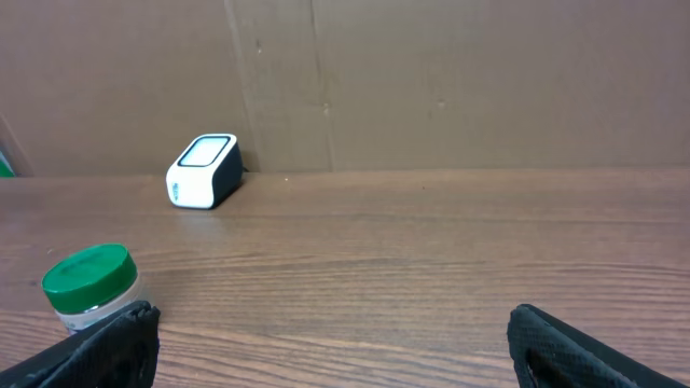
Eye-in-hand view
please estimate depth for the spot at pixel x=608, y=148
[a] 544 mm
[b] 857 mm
a
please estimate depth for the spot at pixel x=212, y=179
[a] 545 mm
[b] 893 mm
a
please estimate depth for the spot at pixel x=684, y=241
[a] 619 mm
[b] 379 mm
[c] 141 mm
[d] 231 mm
b
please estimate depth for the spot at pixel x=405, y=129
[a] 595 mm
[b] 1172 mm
a
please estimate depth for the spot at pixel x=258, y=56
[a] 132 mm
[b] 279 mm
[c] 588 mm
c
